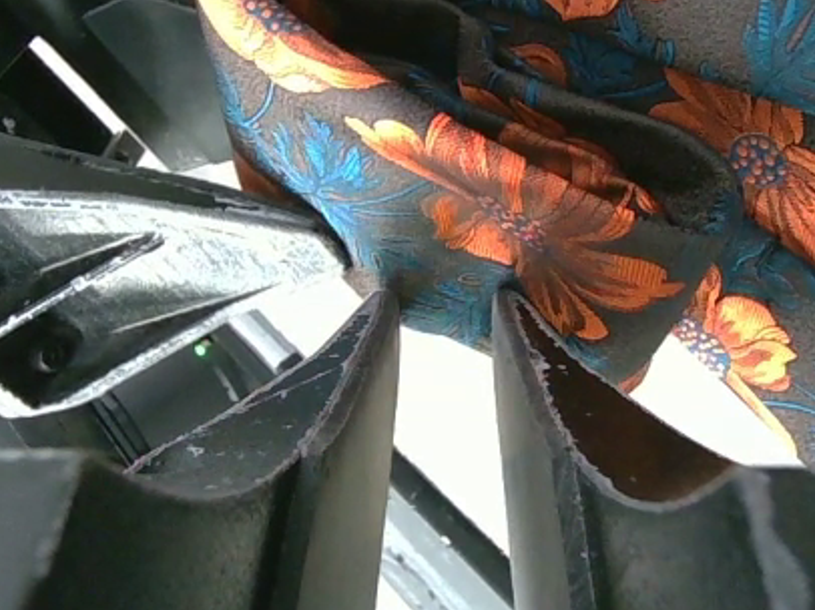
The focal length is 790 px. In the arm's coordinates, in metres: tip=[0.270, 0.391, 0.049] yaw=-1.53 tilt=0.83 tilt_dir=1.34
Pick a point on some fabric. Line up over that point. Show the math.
Fabric: pixel (761, 107)
Going straight down, the gripper lands at: (445, 305)
Error right in the image ≈ 0.036 m
Error up in the image ≈ 0.048 m
Image right, in the arm's axes = (cos(yaw), sin(yaw)) = (cos(-1.53), sin(-1.53)) = (0.041, -0.999)
Image up, in the arm's axes = (-sin(yaw), cos(yaw)) = (0.999, 0.041)
Move = error right × image right + error up × image up = 0.036 × (0.041, -0.999) + 0.048 × (0.999, 0.041) = (0.049, -0.034) m
Goal = tip + move = (0.270, 0.391) + (0.049, -0.034) = (0.319, 0.357) m
Distance to move = √(0.049² + (-0.034)²) = 0.060 m
Lined up before the move (within 0.02 m)? 0.060 ≥ 0.02, so no
